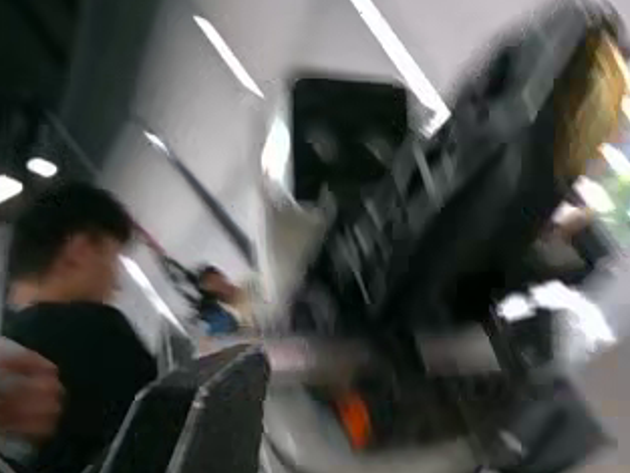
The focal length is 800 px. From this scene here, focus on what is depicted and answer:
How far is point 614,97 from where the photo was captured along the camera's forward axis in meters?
0.12

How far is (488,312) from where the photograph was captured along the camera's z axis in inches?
6.34

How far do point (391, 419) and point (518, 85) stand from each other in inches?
2.75

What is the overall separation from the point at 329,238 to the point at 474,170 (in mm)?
53

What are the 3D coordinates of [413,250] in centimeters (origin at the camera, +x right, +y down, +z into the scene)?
(1.8, 0.3, 14.5)

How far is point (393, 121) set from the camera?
0.23 m

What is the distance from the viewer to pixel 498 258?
0.14 meters

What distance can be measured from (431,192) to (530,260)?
2.5 cm

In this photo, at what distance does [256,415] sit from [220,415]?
0.01m

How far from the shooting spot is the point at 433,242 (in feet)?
0.47

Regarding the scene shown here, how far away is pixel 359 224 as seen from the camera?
163 millimetres

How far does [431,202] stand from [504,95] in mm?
23

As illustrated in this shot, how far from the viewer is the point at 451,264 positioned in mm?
147

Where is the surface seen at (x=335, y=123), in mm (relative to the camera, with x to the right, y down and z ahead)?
(5, -30, 219)

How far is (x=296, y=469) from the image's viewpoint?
0.20 m

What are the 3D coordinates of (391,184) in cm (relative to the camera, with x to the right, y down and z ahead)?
(1.4, -1.0, 15.1)

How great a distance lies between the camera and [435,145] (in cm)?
14.0
